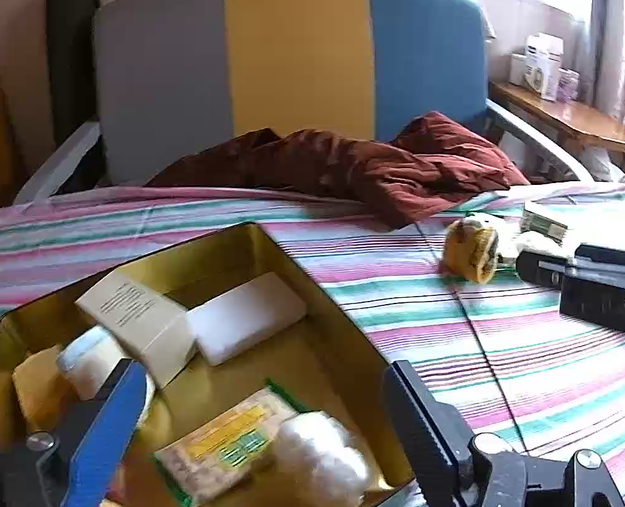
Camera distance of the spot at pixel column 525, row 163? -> It's 1.51 meters away.
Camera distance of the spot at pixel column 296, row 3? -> It's 0.83 meters away.
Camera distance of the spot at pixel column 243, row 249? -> It's 0.38 meters away.
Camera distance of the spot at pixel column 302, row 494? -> It's 0.19 meters away.
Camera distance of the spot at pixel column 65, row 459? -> It's 0.06 meters away.
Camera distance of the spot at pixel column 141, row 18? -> It's 0.80 meters away.
